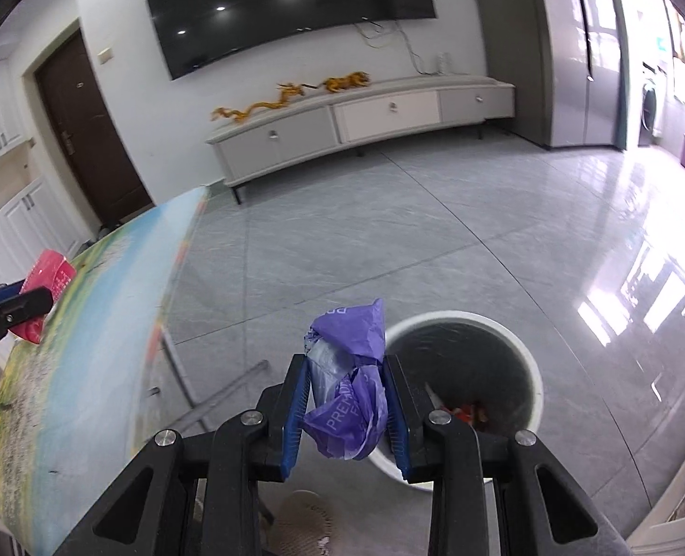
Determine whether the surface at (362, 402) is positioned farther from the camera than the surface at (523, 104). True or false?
false
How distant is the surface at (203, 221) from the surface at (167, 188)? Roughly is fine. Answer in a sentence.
The direct distance between the surface at (167, 188) and the surface at (203, 221) works out to 48 cm.
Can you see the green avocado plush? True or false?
false
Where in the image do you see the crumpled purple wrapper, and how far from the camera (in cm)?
(349, 385), 10 cm
